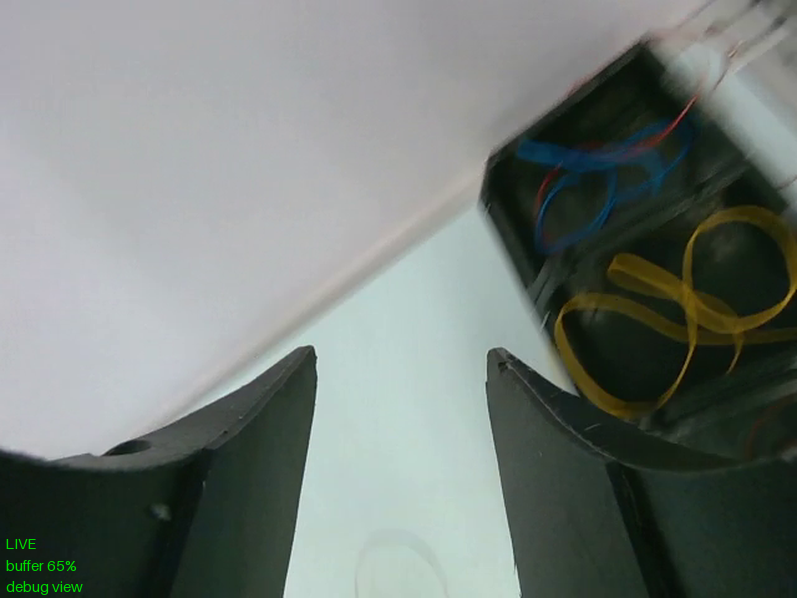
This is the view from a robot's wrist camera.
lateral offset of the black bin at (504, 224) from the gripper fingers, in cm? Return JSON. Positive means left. {"left_cm": -8.9}
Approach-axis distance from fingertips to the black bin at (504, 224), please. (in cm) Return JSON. {"estimate_cm": 24.1}
